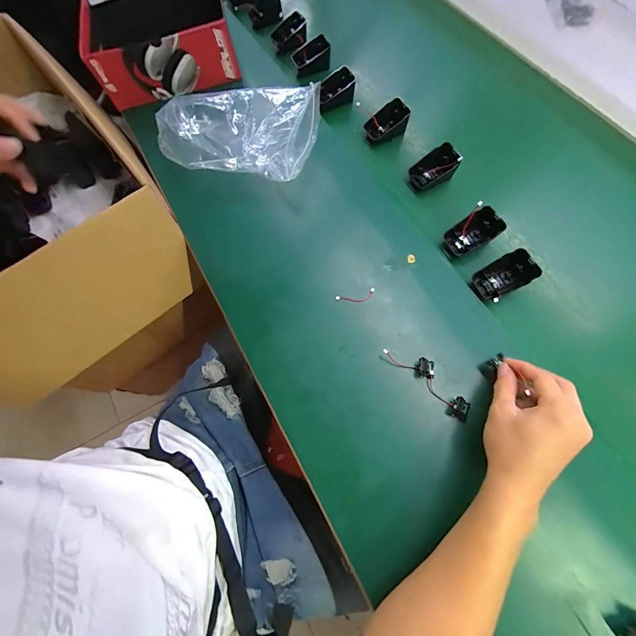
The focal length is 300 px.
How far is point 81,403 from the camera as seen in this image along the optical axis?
41.97 inches

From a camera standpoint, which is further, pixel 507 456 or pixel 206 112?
pixel 206 112

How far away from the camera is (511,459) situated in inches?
10.61

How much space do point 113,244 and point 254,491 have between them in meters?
0.40

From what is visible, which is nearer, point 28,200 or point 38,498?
point 38,498

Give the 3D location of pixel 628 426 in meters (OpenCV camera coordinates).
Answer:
(0.620, 0.217, 0.599)

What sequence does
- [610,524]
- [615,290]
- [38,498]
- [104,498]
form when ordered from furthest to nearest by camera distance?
[615,290] → [610,524] → [104,498] → [38,498]

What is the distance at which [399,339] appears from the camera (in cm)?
38.0

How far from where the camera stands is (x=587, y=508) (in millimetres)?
570

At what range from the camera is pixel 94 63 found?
46.0 centimetres

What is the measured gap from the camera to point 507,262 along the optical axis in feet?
1.27

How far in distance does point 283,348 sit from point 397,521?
0.746ft

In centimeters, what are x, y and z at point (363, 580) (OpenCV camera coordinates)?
(4.5, 25.6, 29.3)

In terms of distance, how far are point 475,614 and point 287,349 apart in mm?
296

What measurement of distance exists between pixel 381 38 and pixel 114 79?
2.651 ft

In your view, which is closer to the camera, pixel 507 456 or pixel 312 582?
pixel 507 456

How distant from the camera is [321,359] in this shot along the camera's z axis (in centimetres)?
38.0

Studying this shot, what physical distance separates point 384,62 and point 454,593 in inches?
47.79

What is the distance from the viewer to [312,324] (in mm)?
394

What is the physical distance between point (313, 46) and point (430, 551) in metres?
0.77

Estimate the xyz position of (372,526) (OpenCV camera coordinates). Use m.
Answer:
(0.056, 0.216, 0.311)

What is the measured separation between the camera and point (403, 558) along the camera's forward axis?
29.1cm

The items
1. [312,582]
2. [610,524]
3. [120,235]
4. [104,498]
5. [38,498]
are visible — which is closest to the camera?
[38,498]
